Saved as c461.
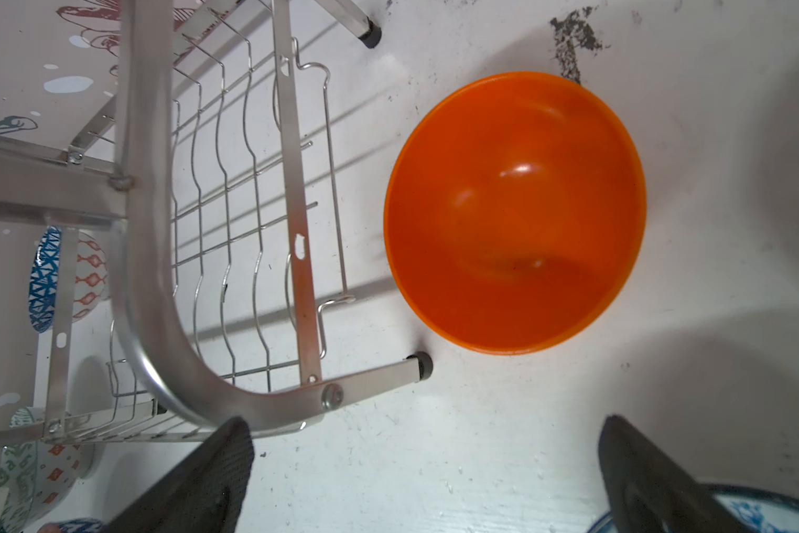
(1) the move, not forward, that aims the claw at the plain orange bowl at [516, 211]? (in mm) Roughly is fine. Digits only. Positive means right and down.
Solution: (49, -13)
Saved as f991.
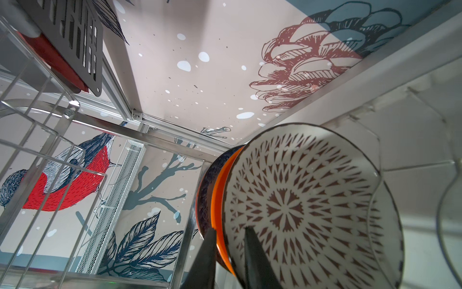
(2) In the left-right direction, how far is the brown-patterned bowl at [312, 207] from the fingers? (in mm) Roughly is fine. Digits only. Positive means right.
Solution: 72
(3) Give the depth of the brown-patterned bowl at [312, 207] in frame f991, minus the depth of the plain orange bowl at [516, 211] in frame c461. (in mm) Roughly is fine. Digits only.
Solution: -45
